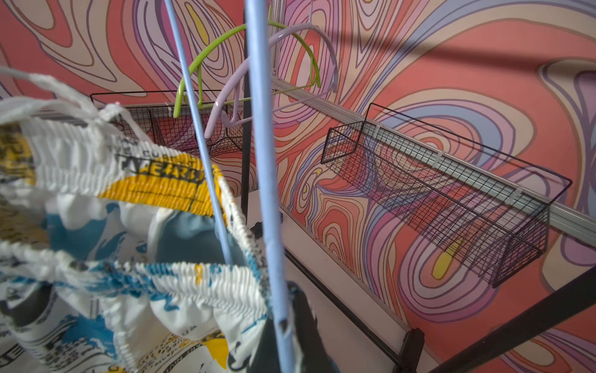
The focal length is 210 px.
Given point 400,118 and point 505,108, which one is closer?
point 505,108

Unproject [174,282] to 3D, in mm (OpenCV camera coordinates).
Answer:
(-47, 37, 87)

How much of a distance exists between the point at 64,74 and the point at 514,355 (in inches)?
45.66

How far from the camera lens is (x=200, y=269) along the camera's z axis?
8.7cm

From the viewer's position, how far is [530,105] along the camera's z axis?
1.196 feet

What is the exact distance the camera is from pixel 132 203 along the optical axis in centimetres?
10.2

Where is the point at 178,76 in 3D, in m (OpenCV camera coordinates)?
(-0.324, -0.302, 0.618)

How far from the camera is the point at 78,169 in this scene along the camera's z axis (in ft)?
0.297

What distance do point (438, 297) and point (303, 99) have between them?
2.183 feet

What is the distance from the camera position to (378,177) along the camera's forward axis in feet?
1.979

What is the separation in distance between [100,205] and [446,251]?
0.652 metres

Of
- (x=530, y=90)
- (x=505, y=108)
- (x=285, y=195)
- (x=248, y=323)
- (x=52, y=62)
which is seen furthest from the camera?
(x=285, y=195)

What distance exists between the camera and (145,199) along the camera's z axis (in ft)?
0.339

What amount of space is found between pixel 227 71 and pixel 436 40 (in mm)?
585

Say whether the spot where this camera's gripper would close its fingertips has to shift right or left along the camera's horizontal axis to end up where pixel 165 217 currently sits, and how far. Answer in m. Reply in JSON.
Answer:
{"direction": "left", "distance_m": 0.064}

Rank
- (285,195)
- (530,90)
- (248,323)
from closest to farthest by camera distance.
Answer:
(248,323) < (530,90) < (285,195)

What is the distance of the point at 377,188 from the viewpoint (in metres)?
0.615

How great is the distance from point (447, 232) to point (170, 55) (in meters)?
0.844

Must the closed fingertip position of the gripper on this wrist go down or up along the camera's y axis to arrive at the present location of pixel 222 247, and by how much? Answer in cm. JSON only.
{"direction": "up", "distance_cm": 2.2}

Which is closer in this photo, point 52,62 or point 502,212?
point 502,212

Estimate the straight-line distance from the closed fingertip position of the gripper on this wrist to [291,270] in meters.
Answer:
0.631

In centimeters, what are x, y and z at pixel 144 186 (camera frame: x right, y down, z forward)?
(-7.0, 0.0, 10.2)

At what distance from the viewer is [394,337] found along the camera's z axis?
1.915 feet

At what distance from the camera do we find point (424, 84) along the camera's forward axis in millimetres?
470

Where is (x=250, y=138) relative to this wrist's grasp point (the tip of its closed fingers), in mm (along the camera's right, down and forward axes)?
(-99, -166, 445)

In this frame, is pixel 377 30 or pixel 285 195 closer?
pixel 377 30

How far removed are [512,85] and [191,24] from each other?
0.744m
